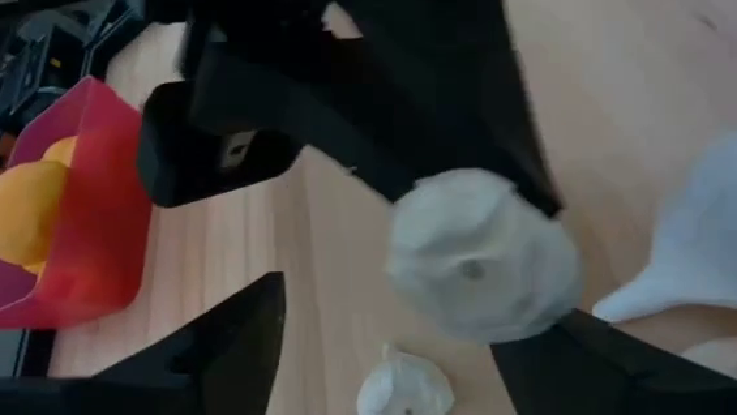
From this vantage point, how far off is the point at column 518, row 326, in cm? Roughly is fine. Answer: about 8 centimetres
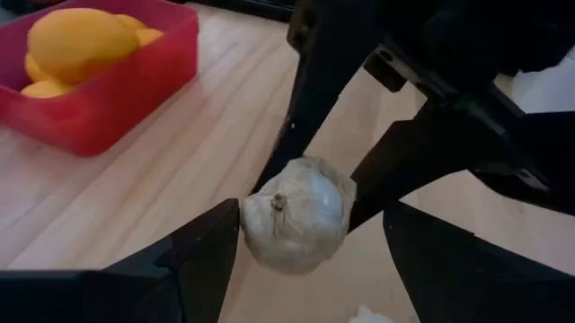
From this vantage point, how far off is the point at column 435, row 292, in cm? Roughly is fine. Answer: about 8 centimetres
